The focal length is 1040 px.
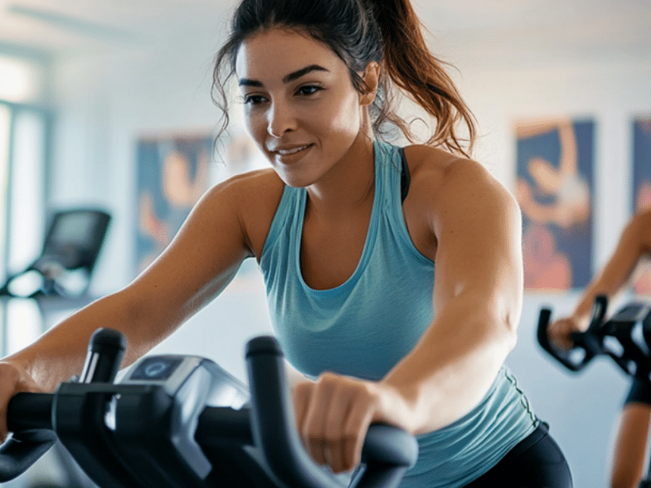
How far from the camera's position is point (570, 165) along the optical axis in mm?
5748

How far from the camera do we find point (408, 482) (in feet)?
4.34

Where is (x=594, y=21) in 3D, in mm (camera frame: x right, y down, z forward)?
(1392, -1155, 5576)

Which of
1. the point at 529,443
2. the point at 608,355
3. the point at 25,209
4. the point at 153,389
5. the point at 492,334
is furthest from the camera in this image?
the point at 25,209

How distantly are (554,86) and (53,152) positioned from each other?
3.37m

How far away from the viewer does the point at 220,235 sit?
54.4 inches

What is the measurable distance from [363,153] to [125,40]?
5449mm

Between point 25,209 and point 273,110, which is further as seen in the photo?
point 25,209

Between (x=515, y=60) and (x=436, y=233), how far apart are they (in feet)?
16.1

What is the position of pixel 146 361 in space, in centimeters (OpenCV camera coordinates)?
(-16, 10, 92)

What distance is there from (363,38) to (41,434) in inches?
24.2

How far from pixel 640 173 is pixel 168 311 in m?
4.70

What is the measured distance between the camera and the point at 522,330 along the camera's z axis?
5.69m

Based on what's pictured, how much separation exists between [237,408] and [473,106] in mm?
5296

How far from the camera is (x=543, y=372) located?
226 inches

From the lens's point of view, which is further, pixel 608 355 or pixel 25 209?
pixel 25 209

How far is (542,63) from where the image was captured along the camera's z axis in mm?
5859

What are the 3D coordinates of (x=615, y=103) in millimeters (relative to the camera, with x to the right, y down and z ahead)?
(1531, -748, 5700)

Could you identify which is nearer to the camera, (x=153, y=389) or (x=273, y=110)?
(x=153, y=389)

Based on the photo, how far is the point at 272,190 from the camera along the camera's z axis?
1411 mm

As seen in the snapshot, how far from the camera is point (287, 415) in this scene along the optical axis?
73cm

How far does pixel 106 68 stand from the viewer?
6898 mm

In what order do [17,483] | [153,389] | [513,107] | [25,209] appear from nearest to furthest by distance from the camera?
[153,389]
[17,483]
[513,107]
[25,209]
